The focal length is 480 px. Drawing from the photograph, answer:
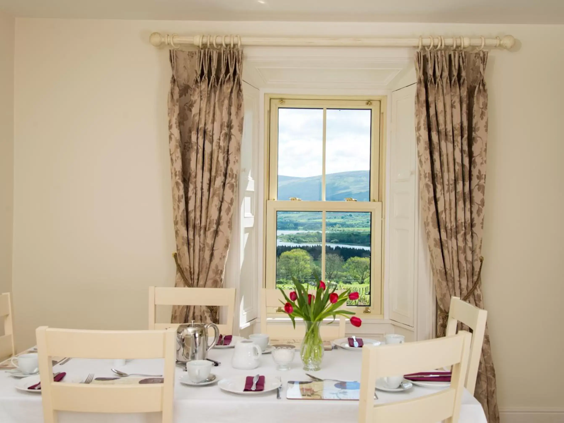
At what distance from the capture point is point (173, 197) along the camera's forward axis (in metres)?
3.04

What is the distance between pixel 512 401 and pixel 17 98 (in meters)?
3.78

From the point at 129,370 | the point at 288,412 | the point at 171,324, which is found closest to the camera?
the point at 288,412

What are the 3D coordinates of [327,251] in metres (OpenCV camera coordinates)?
(0.35, 0.31, 3.66)

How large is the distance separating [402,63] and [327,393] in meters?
2.27

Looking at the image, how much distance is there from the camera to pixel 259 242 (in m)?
3.51

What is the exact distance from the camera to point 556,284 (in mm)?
3073

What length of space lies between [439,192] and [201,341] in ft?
5.72

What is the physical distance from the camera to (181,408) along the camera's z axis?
1.54 metres

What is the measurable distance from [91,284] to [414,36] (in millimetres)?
2641

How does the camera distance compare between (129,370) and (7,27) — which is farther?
(7,27)

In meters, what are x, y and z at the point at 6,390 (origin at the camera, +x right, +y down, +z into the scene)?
(-0.91, 0.60, 1.63)

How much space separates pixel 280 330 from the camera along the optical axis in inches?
99.7

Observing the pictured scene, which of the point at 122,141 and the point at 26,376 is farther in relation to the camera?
the point at 122,141

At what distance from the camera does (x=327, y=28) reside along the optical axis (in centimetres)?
312

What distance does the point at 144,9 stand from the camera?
9.82ft

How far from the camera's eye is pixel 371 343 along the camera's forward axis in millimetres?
2245

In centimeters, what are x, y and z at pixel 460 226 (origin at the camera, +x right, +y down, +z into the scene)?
(109, 9, 292)

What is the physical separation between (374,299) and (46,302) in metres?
2.29

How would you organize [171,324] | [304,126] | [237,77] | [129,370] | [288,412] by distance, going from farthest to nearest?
[304,126] → [237,77] → [171,324] → [129,370] → [288,412]

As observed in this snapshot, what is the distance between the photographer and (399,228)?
337cm

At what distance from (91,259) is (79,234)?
19cm

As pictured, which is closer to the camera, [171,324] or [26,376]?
[26,376]
